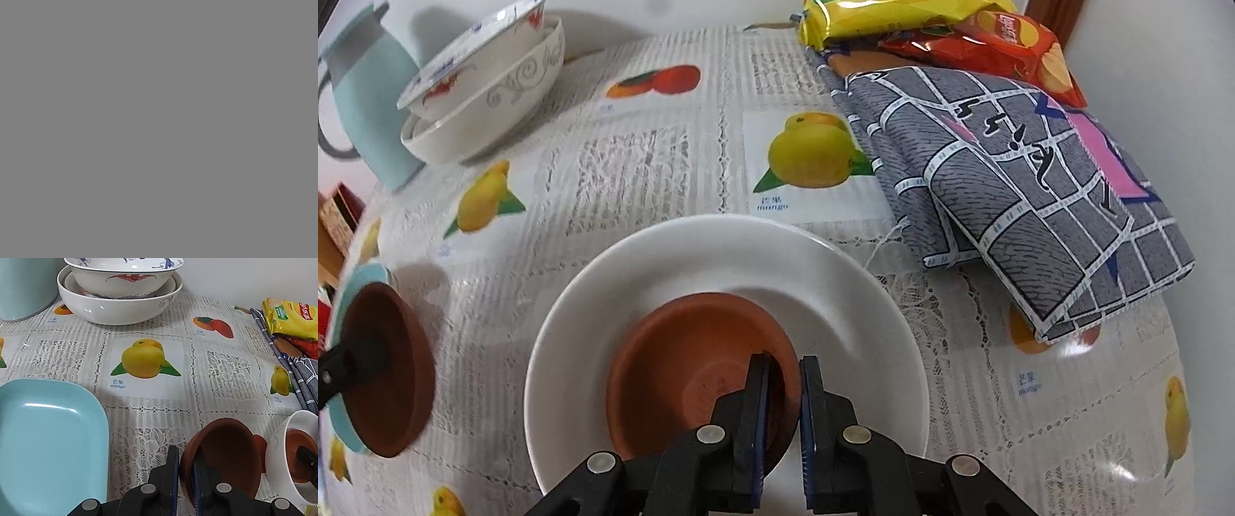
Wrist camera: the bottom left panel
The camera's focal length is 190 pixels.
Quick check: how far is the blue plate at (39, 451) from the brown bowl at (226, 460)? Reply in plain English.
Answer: Straight line: 16.5 cm.
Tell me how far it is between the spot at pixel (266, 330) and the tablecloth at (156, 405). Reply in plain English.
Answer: approx 32.7 cm
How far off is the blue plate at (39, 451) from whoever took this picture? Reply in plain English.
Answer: Approximately 14.6 cm.
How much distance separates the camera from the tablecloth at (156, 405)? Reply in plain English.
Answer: I'd say 21.2 cm.
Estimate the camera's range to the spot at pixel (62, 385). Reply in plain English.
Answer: The depth is 15.8 cm.
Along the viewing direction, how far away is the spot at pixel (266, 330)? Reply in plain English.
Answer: Approximately 36.8 cm.
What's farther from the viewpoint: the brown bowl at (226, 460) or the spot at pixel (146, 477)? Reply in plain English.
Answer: The spot at pixel (146, 477) is the farther one.
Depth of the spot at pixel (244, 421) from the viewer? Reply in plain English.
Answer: 22.6 cm from the camera.
